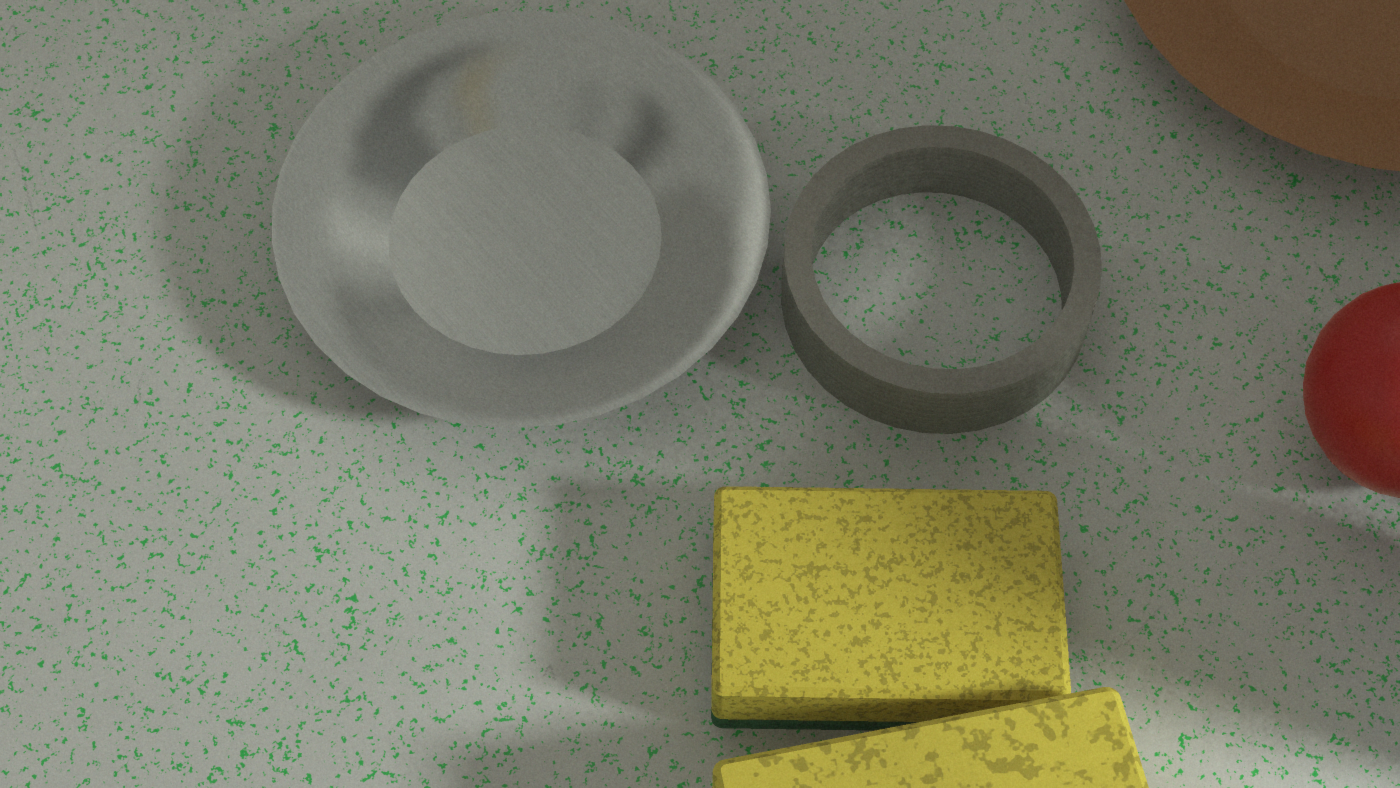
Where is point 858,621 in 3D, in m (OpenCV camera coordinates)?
(0.042, 0.060, 0.574)

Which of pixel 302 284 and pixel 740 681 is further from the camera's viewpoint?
pixel 302 284

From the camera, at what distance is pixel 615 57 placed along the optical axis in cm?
67.6

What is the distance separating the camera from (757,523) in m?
0.59

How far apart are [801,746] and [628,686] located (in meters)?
0.07

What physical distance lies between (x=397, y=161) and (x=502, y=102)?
0.125ft

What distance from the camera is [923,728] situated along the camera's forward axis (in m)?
0.55

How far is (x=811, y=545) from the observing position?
584 millimetres

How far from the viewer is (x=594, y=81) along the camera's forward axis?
67.7 cm

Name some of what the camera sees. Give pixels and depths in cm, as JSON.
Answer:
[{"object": "plate", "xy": [521, 219], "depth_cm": 66.2}]

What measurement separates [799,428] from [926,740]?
11.9cm

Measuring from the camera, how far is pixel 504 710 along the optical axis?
1.936 ft

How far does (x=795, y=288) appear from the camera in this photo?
0.63m

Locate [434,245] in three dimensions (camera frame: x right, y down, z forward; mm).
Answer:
(-80, -45, 657)

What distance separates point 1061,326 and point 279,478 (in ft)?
0.74

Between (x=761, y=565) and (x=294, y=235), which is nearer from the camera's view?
(x=761, y=565)

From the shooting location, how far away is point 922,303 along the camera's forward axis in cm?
65.3

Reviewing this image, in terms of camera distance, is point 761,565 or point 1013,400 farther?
point 1013,400
